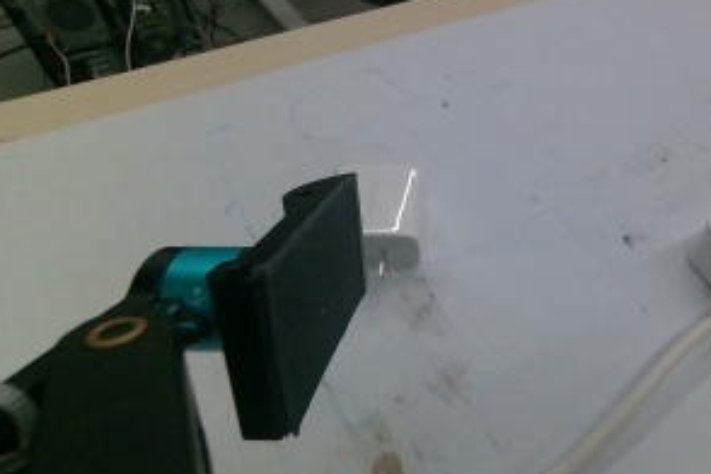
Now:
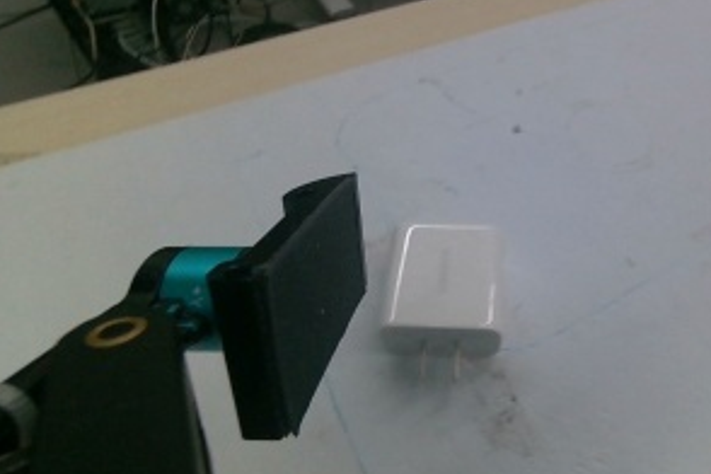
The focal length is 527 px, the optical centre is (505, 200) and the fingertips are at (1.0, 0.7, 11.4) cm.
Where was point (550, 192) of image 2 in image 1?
[470, 149]
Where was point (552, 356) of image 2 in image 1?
[465, 267]
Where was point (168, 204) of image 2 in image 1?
[147, 169]
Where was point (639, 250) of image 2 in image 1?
[543, 190]
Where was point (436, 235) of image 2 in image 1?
[367, 172]
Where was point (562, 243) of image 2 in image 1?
[478, 186]
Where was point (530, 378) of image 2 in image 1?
[447, 282]
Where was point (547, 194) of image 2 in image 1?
[468, 151]
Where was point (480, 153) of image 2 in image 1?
[413, 122]
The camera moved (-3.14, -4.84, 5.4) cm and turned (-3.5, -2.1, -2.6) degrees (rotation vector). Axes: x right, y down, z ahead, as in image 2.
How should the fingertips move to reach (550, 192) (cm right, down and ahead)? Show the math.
Same point in image 1: (470, 149)
Lens distortion: small
Corrected for the turn = (470, 149) rotated by (3.5, 2.1, 2.6) degrees = (492, 115)
Shift in y = 115 - 192 = -77 px
Pixels from centre = 115 - 200 = -85 px
Depth = (focal length · move down - pixels from centre · move ahead) / shift = (527 · (-4.84) - (-85) · 5.4) / (-77) = (-2550.68 - (-459)) / (-77) = -2091.68 / (-77) = 27.2 cm
Right of the camera = (x - centre x) · depth / focal length = (550 - 505) · 27.2 / 527 = 2.3 cm
Down from the camera = (y - centre y) · depth / focal length = (192 - 200) · 27.2 / 527 = -0.4 cm
From the fingertips = (right, down, depth) - fingertips = (2.3, -0.4, 27.2) - (1.0, 0.7, 11.4) = (1.3, -1.1, 15.8) cm
Would closing now pinch that exact spot? no
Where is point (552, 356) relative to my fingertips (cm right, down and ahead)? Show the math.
Same point in image 1: (465, 267)
Lens distortion: small
Corrected for the turn = (465, 267) rotated by (3.5, 2.1, 2.6) degrees = (482, 233)
Shift in y = 233 - 356 = -123 px
Pixels from centre = 233 - 200 = 33 px
Depth = (focal length · move down - pixels from centre · move ahead) / shift = (527 · (-4.84) - 33 · 5.4) / (-123) = (-2550.68 - 178.2) / (-123) = -2728.88 / (-123) = 22.2 cm
Right of the camera = (x - centre x) · depth / focal length = (552 - 505) · 22.2 / 527 = 2.0 cm
Down from the camera = (y - centre y) · depth / focal length = (356 - 200) · 22.2 / 527 = 6.6 cm
From the fingertips = (right, down, depth) - fingertips = (2.0, 6.6, 22.2) - (1.0, 0.7, 11.4) = (1.0, 5.9, 10.8) cm
Would closing now pinch that exact spot? no
